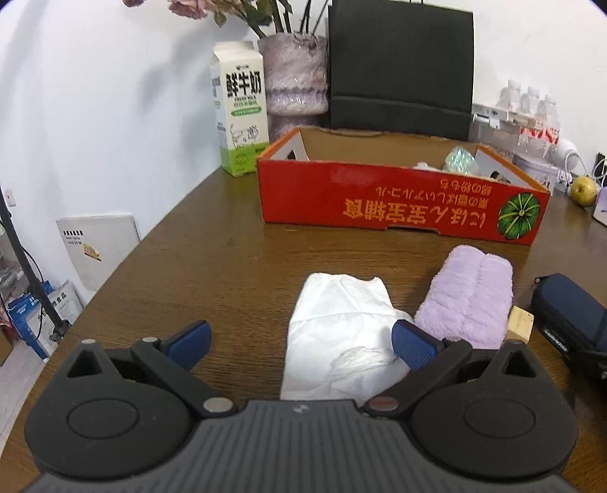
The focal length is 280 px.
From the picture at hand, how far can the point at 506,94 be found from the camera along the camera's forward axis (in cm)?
43.3

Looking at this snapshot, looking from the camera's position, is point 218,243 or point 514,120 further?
point 514,120

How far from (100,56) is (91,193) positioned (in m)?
0.42

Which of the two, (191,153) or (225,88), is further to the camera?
(191,153)

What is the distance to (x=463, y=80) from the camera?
0.36 meters

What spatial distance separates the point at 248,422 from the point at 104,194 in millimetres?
879

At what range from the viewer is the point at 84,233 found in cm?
75.6

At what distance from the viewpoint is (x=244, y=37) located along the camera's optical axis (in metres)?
0.46

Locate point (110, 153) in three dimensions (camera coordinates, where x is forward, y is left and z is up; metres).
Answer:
(0.613, 0.525, 0.274)

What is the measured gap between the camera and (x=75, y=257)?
82.5cm

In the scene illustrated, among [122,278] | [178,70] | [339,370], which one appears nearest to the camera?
[339,370]

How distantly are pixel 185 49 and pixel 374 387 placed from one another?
68.7 cm

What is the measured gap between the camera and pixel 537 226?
0.24 metres

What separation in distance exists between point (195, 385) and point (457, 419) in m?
0.07

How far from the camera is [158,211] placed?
703mm

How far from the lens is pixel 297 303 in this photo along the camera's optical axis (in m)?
0.19

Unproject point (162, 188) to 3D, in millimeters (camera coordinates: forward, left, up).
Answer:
(664, 363, 168)
